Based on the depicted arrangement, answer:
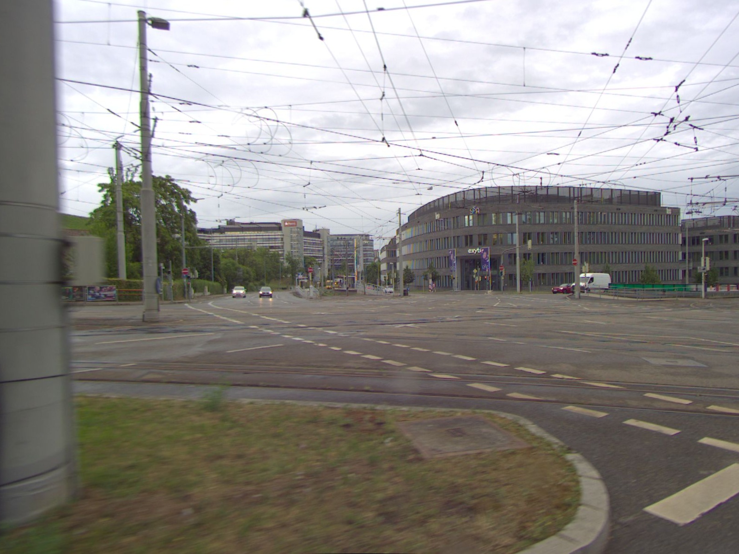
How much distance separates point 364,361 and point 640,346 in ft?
23.3

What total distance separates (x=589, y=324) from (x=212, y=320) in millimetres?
12683

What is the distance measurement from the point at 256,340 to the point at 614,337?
9301 millimetres

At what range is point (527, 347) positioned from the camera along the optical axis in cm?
1003

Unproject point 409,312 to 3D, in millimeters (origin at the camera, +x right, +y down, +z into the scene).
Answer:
(1731, 1479, 19563)

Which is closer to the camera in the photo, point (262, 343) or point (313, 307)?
point (262, 343)

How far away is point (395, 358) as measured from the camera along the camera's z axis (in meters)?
8.26

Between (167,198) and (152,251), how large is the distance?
4675 centimetres

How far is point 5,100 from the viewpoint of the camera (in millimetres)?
2402

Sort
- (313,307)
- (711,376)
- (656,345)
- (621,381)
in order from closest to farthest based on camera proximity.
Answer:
(621,381)
(711,376)
(656,345)
(313,307)

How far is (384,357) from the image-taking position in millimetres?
8459

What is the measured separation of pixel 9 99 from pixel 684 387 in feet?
26.2

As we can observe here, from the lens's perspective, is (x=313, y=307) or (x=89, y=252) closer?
(x=89, y=252)

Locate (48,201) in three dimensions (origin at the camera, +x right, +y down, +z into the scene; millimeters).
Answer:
(-1850, -419, 2614)

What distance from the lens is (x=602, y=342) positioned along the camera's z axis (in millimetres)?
11299

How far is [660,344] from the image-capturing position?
11193 mm

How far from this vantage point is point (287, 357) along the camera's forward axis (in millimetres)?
8563

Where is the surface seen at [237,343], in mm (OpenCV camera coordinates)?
(-2974, 1438, 10201)

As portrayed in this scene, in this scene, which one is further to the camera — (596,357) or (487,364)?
(596,357)

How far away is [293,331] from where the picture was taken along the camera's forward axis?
1278cm

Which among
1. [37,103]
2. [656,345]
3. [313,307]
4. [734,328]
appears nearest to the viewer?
[37,103]

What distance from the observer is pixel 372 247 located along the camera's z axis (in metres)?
56.9

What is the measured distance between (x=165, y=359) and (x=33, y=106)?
21.0 feet
